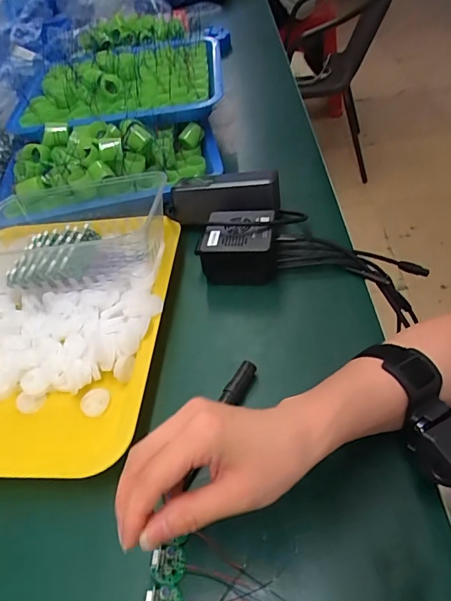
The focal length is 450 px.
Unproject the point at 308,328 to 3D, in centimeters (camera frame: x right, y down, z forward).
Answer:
(8.5, 2.9, 45.7)

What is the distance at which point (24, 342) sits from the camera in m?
0.438

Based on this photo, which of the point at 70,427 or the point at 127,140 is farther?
the point at 127,140

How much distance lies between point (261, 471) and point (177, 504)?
0.050 metres

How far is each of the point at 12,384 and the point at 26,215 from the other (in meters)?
0.265

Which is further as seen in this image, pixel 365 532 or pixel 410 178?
pixel 410 178

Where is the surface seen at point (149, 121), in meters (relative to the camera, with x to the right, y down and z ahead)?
(-0.110, -0.262, 0.655)

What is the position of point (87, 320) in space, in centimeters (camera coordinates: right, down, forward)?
(-13.4, 1.9, 43.6)

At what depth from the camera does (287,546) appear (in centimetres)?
29.9

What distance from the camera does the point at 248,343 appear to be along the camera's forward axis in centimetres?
46.0

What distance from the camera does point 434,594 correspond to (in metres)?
0.272

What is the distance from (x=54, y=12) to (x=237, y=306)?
6.155 feet

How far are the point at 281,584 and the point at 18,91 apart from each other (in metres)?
1.142

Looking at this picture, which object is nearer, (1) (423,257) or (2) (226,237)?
(2) (226,237)

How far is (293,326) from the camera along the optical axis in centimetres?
46.2

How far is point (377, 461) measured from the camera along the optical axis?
32.2 cm

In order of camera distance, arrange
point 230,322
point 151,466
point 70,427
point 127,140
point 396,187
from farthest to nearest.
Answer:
point 396,187
point 127,140
point 230,322
point 70,427
point 151,466

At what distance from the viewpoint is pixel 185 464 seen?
0.794 feet

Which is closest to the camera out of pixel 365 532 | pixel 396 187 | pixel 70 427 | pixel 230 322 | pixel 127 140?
pixel 365 532

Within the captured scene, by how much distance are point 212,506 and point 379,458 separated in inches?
5.49

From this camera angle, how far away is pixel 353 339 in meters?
0.444

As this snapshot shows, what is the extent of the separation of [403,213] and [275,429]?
180.0 centimetres

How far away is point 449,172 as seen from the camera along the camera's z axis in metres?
1.970
